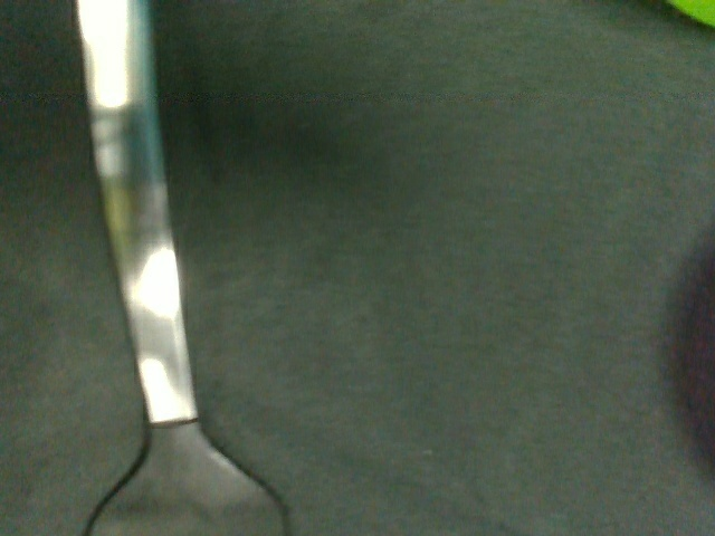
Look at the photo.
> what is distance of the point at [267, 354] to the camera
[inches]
9.1
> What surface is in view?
A dark grey, fabric-like surface
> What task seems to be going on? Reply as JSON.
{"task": "unclear, possibly reaching for or moving a utensil", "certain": false}
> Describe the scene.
A utensil with a shiny metallic handle and a dark, widening head lies on the left over a dark grey, fabric-like surface. A bit of something bright green shows in the top right corner, and a dark, blurry purplish shape is at the right edge. The image is somewhat blurry.
